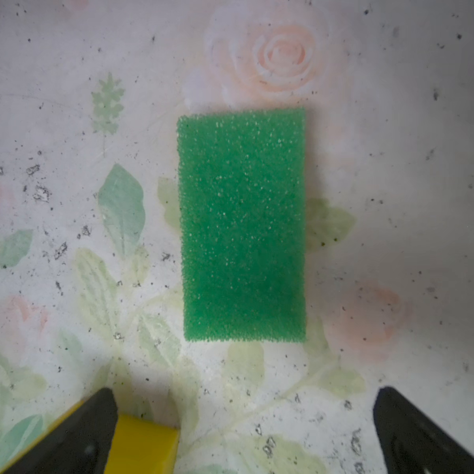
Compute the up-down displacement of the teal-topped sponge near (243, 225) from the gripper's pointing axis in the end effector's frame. Up 35 mm.
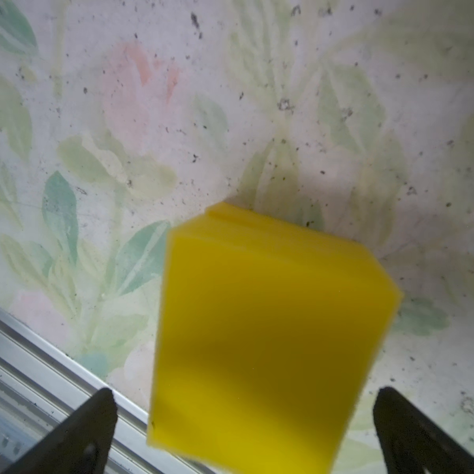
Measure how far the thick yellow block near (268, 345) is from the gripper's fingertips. 26 mm.
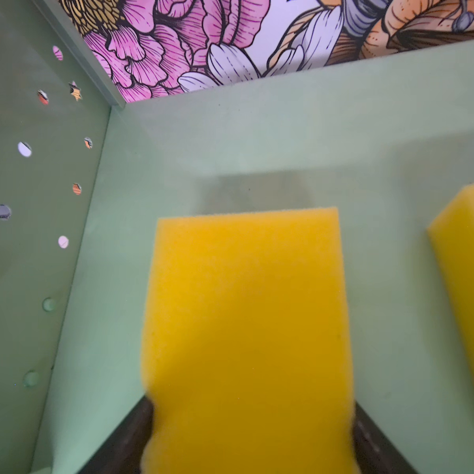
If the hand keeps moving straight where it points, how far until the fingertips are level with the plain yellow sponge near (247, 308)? 8 mm.
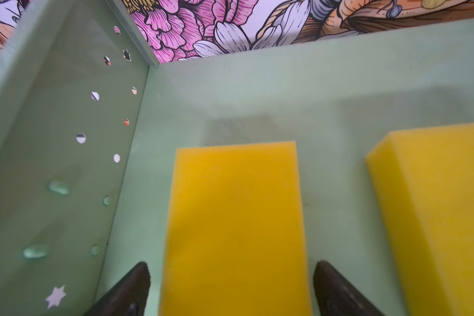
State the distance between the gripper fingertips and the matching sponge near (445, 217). 94 mm.
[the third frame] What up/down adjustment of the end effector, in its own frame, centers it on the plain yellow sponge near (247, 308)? Up 33 mm.
